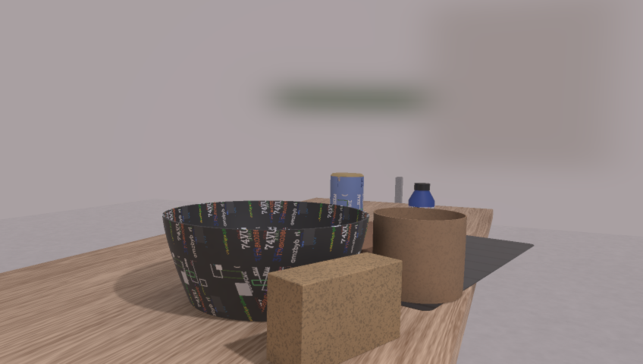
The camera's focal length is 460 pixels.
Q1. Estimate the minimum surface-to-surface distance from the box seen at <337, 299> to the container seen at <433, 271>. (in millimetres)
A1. ~83 mm

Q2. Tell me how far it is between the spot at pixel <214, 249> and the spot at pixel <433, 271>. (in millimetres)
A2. ~243 mm

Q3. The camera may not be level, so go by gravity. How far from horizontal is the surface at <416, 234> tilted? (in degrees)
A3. ~90 deg

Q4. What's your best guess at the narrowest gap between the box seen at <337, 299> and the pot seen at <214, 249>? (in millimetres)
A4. ~24 mm

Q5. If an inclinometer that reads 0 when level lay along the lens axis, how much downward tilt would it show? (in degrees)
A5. ~4 deg

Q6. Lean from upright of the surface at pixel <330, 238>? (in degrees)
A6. ~8 deg

